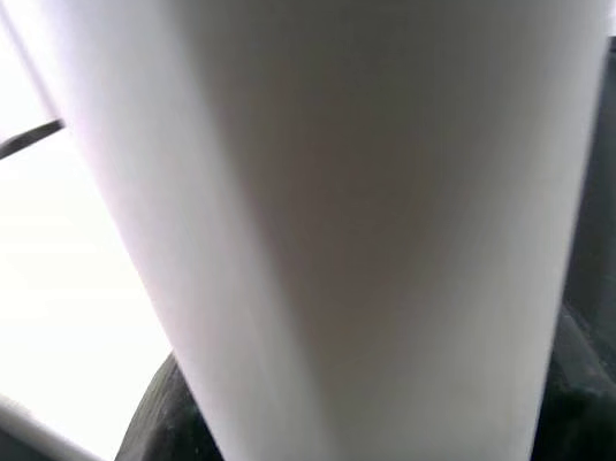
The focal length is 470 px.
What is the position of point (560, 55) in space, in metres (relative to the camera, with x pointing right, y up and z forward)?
(0.041, 0.029, 0.074)

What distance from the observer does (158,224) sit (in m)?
0.05

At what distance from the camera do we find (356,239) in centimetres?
4.6

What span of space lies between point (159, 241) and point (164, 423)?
2.6 centimetres

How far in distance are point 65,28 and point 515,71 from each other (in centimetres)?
4.1

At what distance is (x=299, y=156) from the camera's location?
42mm

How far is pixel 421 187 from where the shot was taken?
1.72 inches

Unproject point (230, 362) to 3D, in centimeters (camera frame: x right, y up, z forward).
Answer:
(-0.9, -1.6, 5.7)

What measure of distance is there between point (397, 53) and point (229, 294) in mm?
30

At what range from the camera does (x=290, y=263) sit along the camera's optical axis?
0.05 metres

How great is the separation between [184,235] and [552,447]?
5.4cm

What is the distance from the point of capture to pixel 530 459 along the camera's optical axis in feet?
0.20

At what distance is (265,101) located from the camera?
40mm

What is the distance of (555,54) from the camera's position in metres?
0.07

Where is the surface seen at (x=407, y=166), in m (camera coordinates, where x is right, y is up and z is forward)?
(0.009, 0.006, 0.043)

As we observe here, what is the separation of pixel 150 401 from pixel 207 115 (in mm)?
43

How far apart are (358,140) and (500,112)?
1.4cm

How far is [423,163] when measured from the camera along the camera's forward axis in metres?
0.04
